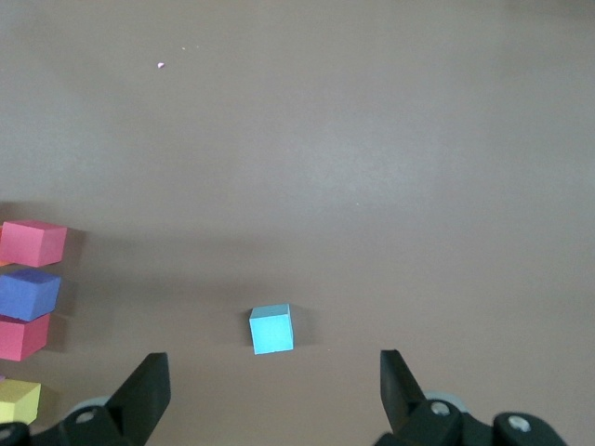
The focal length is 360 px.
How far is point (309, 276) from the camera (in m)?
0.614
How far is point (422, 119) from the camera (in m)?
0.596
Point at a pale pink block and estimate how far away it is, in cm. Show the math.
Location: (32, 242)
Edge pixels: (28, 265), (36, 221)
Size in the image = √((36 - 28)² + (265 - 221)²) = 45 px
Real size ≈ 7.0 cm
Depth = focal length · real size / size in the image = 360 · 7.0 / 45 = 56.0 cm
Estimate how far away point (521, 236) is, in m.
0.616
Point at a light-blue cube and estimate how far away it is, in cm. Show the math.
Location: (271, 329)
Edge pixels: (268, 305), (274, 351)
Size in the image = √((274 - 268)² + (351 - 305)²) = 46 px
Real size ≈ 7.5 cm
Depth = focal length · real size / size in the image = 360 · 7.5 / 46 = 58.7 cm
